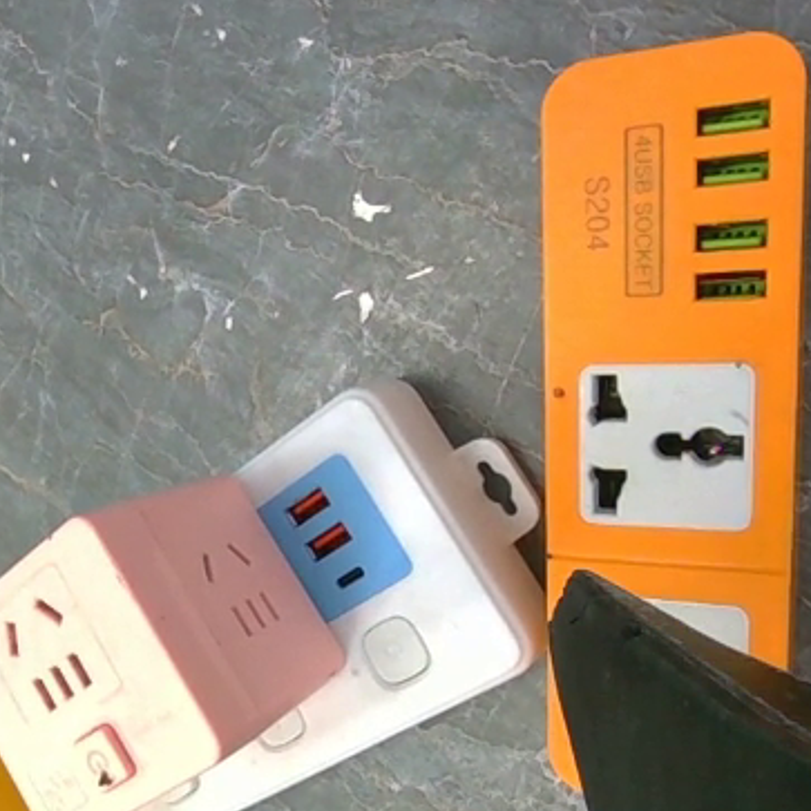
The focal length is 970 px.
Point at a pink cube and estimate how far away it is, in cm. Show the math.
Position in the image: (155, 635)
Endpoints: (62, 525), (209, 770)
Span in pixels = √((209 - 62)² + (770 - 525)²) = 286 px
Real span ≈ 5.8 cm
Distance from the camera = focal length × real span / span in pixels = 970 × 5.8 / 286 = 19.7 cm
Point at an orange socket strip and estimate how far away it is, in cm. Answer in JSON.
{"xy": [675, 367], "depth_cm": 19.4}
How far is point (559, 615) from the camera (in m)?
0.147
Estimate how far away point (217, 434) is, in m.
0.286
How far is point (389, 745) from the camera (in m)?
0.276
